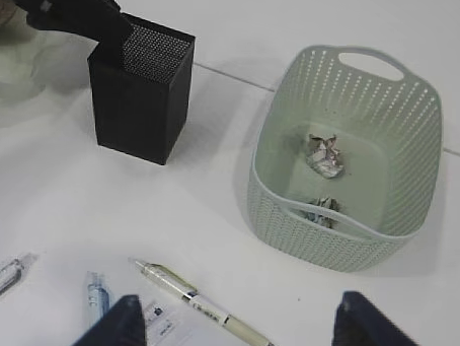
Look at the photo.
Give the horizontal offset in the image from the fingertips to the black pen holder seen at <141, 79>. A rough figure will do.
Left 7 cm
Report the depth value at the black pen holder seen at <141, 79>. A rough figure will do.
About 41 cm
